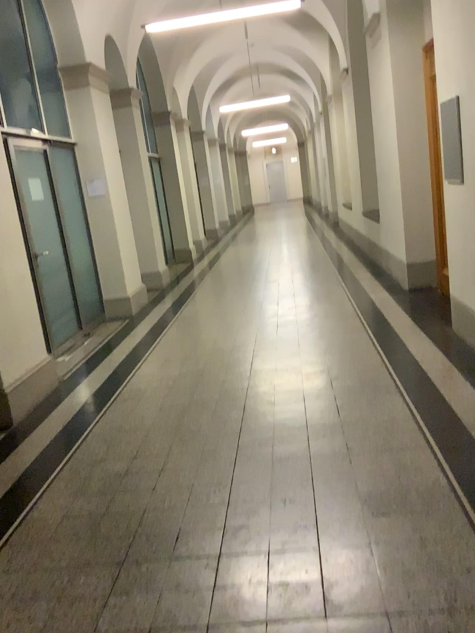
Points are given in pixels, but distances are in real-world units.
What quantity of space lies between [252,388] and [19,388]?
174cm

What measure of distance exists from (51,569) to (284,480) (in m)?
1.14

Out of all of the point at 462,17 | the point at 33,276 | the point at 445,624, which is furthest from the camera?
the point at 33,276

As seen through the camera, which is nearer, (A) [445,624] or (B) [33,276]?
(A) [445,624]

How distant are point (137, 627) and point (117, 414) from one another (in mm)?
2206

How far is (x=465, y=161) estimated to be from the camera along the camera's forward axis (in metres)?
4.25

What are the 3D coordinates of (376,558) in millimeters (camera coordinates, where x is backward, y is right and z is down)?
(-2334, 524, 914)

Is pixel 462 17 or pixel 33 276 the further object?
pixel 33 276

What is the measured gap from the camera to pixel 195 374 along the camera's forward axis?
16.2ft

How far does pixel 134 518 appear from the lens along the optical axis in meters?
2.84

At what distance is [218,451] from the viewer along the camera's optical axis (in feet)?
11.3

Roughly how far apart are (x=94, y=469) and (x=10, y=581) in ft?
3.22

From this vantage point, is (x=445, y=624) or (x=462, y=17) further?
(x=462, y=17)

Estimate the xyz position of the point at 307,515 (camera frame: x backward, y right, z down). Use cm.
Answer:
(-268, 30, 87)

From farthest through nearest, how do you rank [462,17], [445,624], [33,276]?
[33,276], [462,17], [445,624]

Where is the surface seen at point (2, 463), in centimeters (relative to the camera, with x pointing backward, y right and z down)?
(-368, -142, 89)

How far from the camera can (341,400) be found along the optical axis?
3973 mm

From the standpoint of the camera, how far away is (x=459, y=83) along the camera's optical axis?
4.03m

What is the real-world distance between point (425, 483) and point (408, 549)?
20.6 inches

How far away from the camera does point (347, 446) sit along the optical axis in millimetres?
3305

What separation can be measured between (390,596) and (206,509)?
98 centimetres

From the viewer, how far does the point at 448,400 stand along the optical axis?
371cm

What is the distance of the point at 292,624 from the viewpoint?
2043mm
